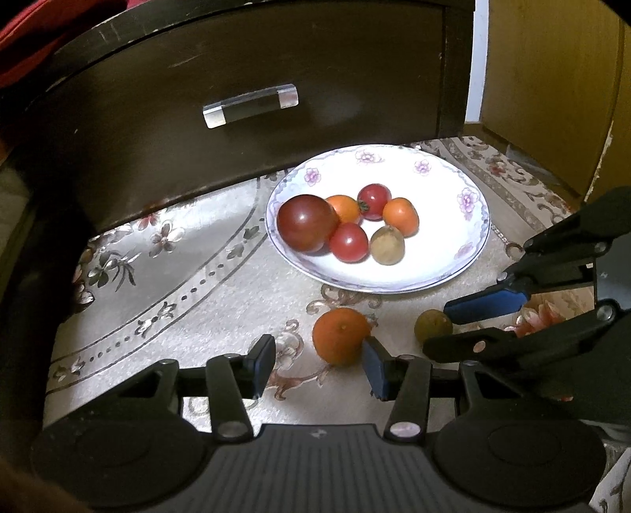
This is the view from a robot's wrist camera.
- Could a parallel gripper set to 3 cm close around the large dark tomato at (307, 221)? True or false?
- False
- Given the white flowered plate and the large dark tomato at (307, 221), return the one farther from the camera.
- The white flowered plate
